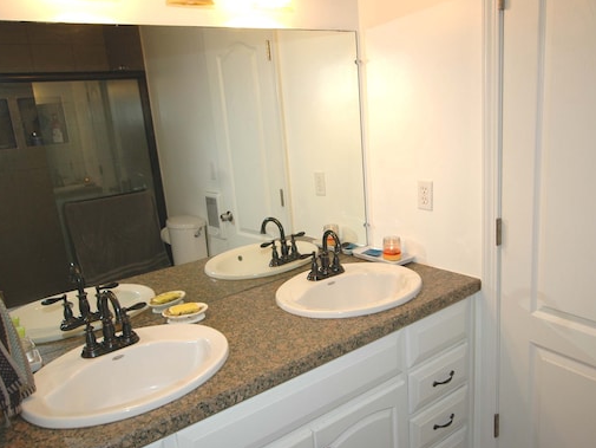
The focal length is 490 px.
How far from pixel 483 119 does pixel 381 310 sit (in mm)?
729

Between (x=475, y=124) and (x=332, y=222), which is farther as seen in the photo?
(x=332, y=222)

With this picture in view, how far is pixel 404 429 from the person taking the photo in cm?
169

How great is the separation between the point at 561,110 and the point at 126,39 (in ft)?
4.46

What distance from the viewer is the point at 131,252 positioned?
5.52 ft

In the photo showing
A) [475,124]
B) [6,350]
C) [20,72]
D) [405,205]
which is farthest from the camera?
[405,205]

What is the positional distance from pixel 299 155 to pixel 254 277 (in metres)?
0.57

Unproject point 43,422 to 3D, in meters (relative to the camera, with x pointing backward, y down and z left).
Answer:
(-1.11, 0.44, 0.57)

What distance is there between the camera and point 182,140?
5.74 ft

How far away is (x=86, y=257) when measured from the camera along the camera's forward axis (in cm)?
158

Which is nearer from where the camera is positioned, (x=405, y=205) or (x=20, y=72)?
(x=20, y=72)

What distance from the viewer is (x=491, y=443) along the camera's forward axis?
1.91m

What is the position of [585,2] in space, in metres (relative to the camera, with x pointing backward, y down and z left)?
(-1.36, -0.61, -0.80)

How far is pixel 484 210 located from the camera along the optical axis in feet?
5.65

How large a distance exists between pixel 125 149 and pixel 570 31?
54.9 inches

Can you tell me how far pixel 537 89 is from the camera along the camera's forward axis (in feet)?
4.97

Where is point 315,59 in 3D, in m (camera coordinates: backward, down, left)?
(-2.06, -0.68, -0.07)

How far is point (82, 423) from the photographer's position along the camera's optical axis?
1.09 metres

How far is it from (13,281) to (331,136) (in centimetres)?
132

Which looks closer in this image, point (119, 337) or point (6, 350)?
point (6, 350)

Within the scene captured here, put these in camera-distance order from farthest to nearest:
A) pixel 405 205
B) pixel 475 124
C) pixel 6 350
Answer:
1. pixel 405 205
2. pixel 475 124
3. pixel 6 350

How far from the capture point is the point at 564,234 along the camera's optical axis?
1.53 meters

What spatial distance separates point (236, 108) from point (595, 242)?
1.32m
